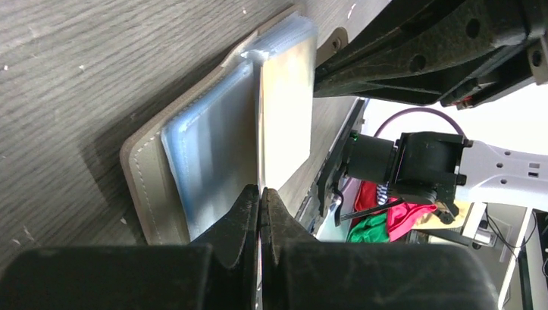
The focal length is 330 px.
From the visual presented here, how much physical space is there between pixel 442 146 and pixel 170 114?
0.371 metres

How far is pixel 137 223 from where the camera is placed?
11.7 cm

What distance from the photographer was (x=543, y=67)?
0.403 feet

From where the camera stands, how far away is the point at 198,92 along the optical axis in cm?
12.1

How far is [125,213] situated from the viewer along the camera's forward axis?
0.111 m

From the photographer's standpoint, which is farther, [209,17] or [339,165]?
[339,165]

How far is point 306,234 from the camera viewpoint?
0.086 meters

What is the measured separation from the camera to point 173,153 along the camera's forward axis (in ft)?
0.364

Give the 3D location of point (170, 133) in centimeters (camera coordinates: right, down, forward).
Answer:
(-3.4, -0.7, 10.7)

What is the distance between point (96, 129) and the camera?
0.303ft

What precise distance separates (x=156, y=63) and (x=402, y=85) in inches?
5.58

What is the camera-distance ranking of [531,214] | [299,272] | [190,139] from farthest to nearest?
[531,214], [190,139], [299,272]

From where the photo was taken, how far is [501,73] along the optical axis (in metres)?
0.161

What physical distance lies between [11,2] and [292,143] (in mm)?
156

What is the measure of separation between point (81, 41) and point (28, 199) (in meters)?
0.042

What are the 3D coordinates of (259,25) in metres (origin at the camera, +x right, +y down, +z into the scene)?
(-0.007, -0.066, 0.166)

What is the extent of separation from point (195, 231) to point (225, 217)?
39mm

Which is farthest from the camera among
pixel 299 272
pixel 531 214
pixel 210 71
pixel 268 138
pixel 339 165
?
pixel 531 214

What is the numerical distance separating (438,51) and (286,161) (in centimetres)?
10.3

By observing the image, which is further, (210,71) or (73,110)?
(210,71)

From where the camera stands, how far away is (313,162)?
0.342 metres

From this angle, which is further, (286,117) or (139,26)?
(286,117)

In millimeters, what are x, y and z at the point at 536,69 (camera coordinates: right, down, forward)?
(100, -33, 126)
